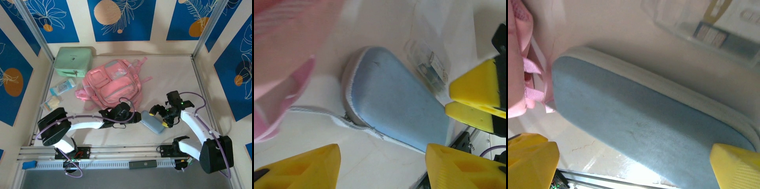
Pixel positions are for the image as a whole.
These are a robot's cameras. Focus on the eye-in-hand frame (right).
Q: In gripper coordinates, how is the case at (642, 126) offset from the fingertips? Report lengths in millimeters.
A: Right 5mm, up 3mm, forward 20mm
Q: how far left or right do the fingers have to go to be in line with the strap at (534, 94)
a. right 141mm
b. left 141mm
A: b. left 141mm
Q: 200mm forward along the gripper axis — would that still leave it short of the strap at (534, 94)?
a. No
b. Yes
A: a. No
